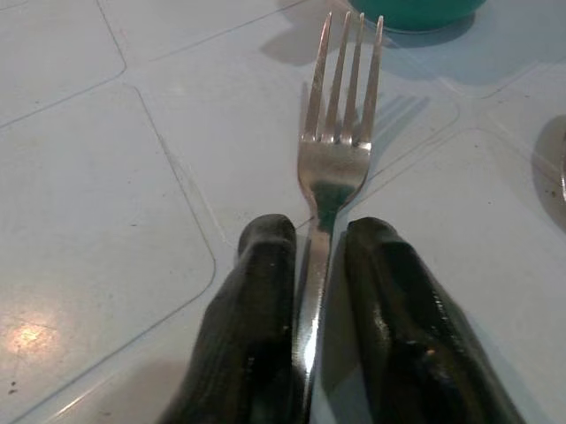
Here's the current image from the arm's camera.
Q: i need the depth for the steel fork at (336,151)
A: About 12.5 centimeters.
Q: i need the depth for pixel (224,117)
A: About 13.6 centimeters.
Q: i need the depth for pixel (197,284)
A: About 10.1 centimeters.
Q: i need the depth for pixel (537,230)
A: About 10.8 centimeters.
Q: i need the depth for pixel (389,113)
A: About 13.4 centimeters.
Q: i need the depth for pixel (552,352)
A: About 8.8 centimeters.
